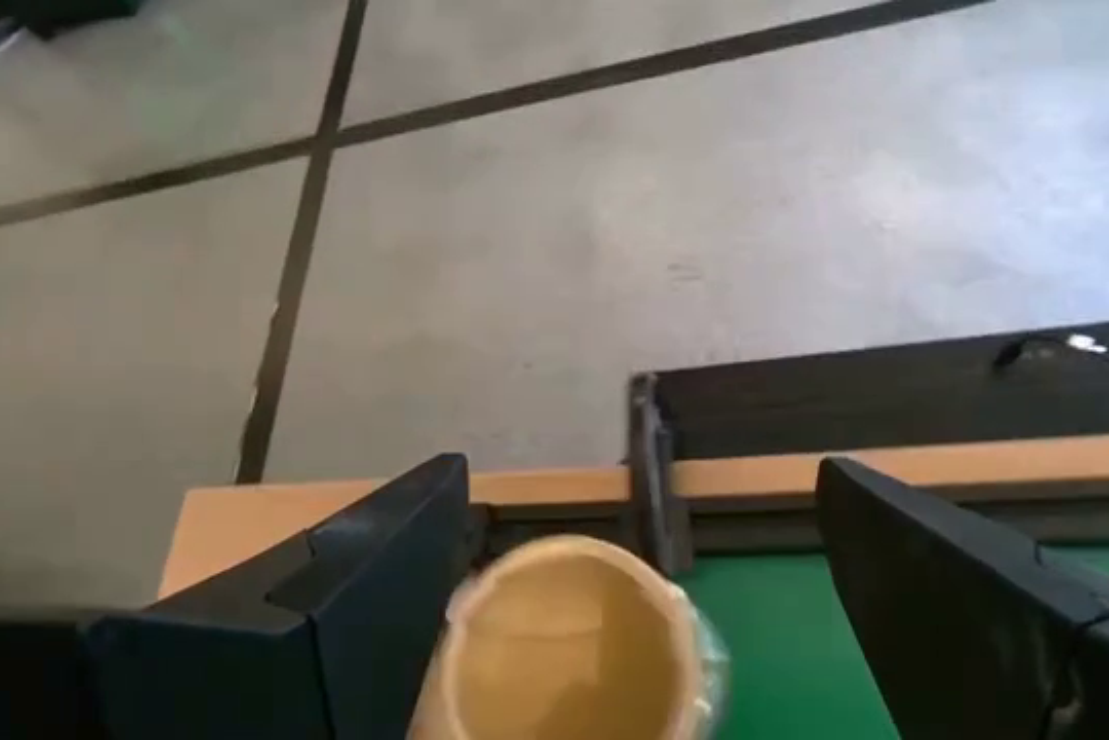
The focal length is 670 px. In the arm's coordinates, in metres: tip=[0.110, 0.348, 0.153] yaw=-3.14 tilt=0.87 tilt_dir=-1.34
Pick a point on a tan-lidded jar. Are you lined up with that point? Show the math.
Tan-lidded jar: pixel (559, 648)
Spot straight below the gripper: (719, 622)
Gap right in the picture: about -0.027 m
Gap up in the picture: about -0.018 m
Picture right, in the arm's axes = (cos(yaw), sin(yaw)) = (cos(-3.14), sin(-3.14)) = (-1.000, -0.002)
Picture up, in the arm's axes = (-sin(yaw), cos(yaw)) = (0.002, -1.000)
Move = gap right * picture right + gap up * picture up = -0.027 * (-1.000, -0.002) + (-0.018) * (0.002, -1.000) = (0.027, 0.018) m
New position = tip + move = (0.110, 0.348) + (0.027, 0.018) = (0.137, 0.366) m
Length of the move = sqrt(0.027^2 + 0.018^2) = 0.032 m
Lined up (within 0.02 m)? 0.032 >= 0.02, so no
